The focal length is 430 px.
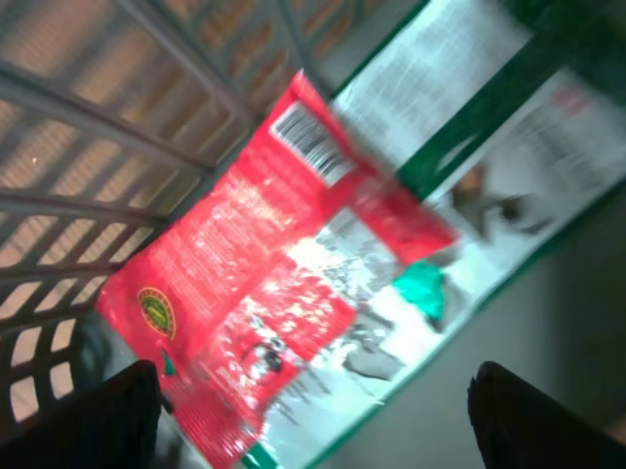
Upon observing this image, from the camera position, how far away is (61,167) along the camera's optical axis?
140mm

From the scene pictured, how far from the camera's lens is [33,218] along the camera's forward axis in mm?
147

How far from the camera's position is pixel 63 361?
228 millimetres

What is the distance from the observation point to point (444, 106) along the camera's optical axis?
0.694 feet

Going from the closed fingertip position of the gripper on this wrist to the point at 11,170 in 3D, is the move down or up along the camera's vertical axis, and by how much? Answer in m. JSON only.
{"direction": "up", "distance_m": 0.053}

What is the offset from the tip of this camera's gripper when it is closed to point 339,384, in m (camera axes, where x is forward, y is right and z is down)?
(0.129, 0.016, 0.046)

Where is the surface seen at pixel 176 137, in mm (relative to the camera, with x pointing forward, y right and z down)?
(176, -57, -40)

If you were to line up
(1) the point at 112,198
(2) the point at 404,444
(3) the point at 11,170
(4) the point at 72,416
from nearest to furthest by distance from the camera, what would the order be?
(4) the point at 72,416 < (3) the point at 11,170 < (1) the point at 112,198 < (2) the point at 404,444

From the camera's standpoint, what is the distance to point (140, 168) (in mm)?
172

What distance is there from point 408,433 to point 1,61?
0.751 ft

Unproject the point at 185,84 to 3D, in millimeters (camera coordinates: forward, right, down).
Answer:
(155, -47, -55)

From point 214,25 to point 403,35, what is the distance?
0.110 m

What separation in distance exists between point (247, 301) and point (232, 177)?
60 mm

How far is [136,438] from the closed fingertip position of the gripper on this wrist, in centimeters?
3.8

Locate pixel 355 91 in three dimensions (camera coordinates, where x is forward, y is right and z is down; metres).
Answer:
(0.216, 0.022, -0.073)

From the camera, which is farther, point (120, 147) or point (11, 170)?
point (120, 147)

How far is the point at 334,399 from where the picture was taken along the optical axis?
225mm

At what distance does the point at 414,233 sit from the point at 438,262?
0.097ft

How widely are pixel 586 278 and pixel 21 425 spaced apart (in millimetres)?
282

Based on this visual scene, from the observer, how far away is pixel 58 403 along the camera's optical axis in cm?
21.9

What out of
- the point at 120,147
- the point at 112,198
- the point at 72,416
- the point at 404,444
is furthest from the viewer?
the point at 404,444

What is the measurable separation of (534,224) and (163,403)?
0.209m

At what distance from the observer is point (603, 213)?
208 mm

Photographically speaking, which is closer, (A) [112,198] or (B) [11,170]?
(B) [11,170]

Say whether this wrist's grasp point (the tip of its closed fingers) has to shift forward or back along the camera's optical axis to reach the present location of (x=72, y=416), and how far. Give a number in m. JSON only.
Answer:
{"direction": "back", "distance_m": 0.027}

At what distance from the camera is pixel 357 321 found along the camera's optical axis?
0.721 ft

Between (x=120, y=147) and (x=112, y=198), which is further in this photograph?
(x=112, y=198)
